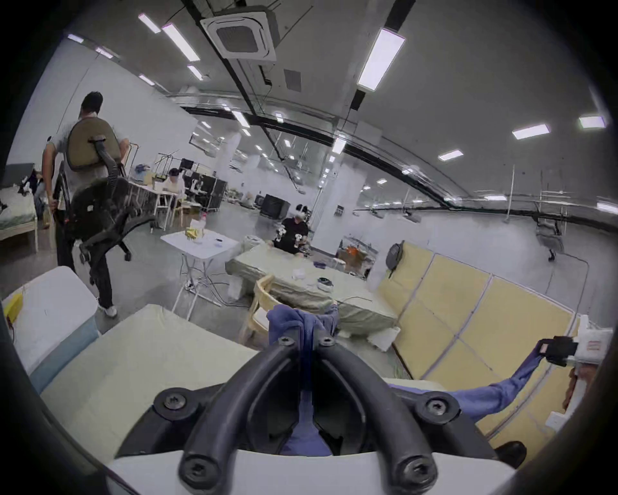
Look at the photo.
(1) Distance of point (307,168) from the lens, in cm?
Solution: 746.2 cm
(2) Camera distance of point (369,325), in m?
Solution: 1.880 m
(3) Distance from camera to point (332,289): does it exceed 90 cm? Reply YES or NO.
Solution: YES
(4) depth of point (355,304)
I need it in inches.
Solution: 73.3 in
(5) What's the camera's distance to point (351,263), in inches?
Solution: 244.4 in
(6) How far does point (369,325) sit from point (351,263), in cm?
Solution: 441.5 cm
